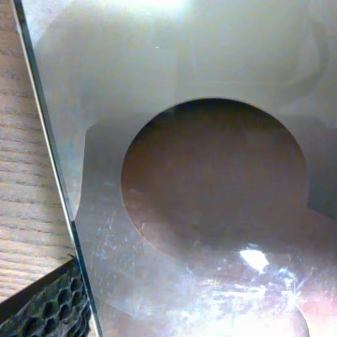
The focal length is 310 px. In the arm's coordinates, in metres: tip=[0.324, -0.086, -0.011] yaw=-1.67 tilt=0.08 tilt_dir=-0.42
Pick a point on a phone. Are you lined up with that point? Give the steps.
Phone: at (220, 187)
Where the gripper would land: (210, 276)
Error right in the image ≈ 0.002 m
Error up in the image ≈ 0.032 m
Image right, in the arm's axes = (cos(yaw), sin(yaw)) = (cos(-1.67), sin(-1.67)) = (-0.099, -0.995)
Image up, in the arm's axes = (-sin(yaw), cos(yaw)) = (0.995, -0.099)
Move = error right × image right + error up × image up = 0.002 × (-0.099, -0.995) + 0.032 × (0.995, -0.099) = (0.032, -0.005) m
New position = tip + move = (0.324, -0.086) + (0.032, -0.005) = (0.356, -0.091) m
Length of the move = √(0.032² + (-0.005)²) = 0.032 m
Lined up (within 0.02 m)? 0.032 ≥ 0.02, so no
